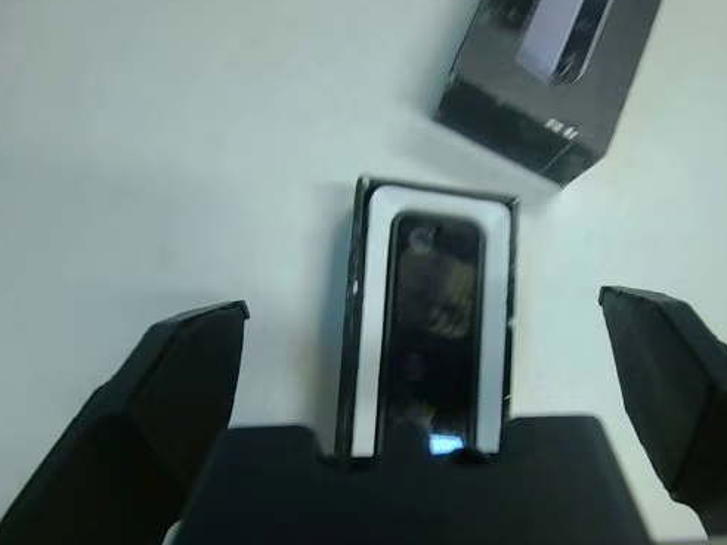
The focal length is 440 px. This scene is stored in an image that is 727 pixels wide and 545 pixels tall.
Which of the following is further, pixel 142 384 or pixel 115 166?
pixel 115 166

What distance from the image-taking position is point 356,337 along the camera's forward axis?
0.414ft

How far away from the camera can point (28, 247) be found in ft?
0.480

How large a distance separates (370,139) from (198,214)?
62 millimetres

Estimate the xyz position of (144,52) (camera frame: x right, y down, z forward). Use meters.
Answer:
(-0.069, -0.070, 0.158)

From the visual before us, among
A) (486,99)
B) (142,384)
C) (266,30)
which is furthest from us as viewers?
(266,30)

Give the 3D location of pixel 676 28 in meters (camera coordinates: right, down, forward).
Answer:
(0.126, -0.099, 0.173)

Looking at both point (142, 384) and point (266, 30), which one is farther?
point (266, 30)

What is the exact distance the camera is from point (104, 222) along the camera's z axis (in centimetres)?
14.9

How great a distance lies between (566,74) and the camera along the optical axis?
141mm

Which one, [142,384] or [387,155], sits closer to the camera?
[142,384]

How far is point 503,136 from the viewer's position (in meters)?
0.152

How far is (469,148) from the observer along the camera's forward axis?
0.524ft

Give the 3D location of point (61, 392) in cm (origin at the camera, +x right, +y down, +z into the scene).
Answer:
(-9.0, 3.6, 14.0)

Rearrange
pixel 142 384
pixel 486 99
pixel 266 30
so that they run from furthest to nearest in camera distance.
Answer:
pixel 266 30, pixel 486 99, pixel 142 384

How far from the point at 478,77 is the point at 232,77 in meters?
0.080

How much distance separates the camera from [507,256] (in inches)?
5.29

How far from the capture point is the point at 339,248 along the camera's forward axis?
0.151m

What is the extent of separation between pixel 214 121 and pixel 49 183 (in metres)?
0.053

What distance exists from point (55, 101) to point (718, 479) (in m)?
0.200

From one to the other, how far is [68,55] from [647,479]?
243mm

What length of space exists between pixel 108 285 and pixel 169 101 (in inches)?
2.43

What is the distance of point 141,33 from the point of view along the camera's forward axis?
0.522ft
